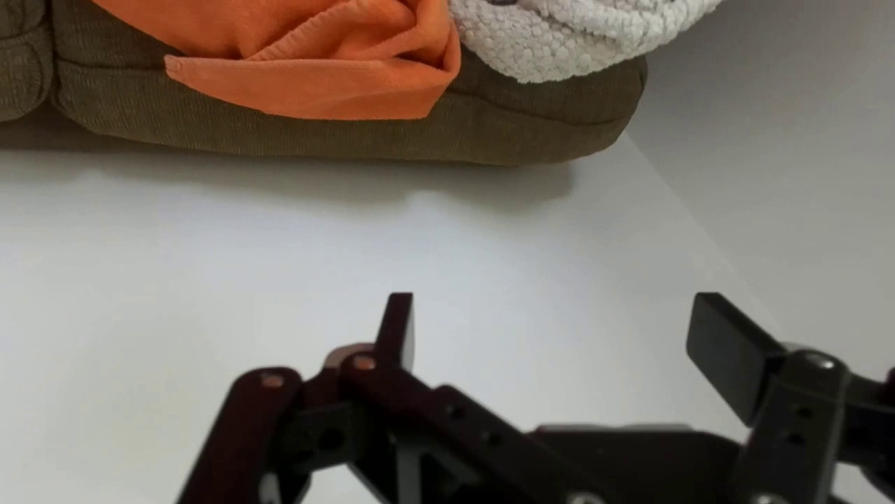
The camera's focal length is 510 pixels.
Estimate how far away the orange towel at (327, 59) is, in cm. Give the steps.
Actual size ~ 26.0 cm
Edge pixels: (165, 59), (459, 59)
Size in pixels = 459 - 165 = 294 px
Depth = focal length * actual size / size in pixels = 510 * 26.0 / 294 = 45.1 cm
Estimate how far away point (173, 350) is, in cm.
52.4
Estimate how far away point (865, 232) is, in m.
0.648
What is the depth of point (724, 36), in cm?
75.2
